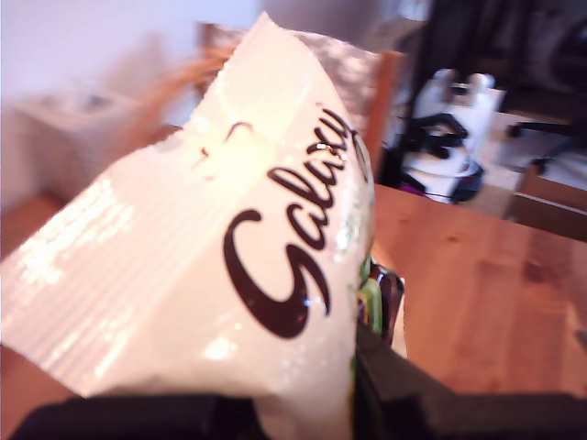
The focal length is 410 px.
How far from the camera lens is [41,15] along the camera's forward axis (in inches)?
19.88

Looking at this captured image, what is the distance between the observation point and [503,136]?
193.2 centimetres

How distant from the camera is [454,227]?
470 millimetres

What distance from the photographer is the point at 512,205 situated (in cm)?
156.5

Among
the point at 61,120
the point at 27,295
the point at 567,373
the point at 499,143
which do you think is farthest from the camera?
the point at 499,143

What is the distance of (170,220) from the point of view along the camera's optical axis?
85 millimetres

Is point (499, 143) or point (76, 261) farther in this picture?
point (499, 143)

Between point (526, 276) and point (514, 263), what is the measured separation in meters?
0.019

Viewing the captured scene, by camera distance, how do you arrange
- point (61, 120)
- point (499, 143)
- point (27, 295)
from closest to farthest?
1. point (27, 295)
2. point (61, 120)
3. point (499, 143)

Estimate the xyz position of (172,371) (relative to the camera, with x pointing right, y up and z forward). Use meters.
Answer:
(-0.020, -0.024, 0.067)

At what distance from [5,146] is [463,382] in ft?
1.864

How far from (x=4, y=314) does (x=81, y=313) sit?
0.012m

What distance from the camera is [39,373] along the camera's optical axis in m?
0.318

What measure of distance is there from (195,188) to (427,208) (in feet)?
1.444

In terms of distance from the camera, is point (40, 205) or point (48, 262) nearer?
point (48, 262)

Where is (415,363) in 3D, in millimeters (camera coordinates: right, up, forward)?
(94, -112, 337)

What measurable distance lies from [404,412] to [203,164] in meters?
0.068

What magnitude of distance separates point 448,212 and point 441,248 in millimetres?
69

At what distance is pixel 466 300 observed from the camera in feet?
1.278

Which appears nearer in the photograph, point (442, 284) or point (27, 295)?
point (27, 295)

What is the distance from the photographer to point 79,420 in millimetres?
55

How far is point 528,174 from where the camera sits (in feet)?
5.098

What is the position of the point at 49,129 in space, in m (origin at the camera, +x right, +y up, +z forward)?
(-0.266, 0.101, 0.443)
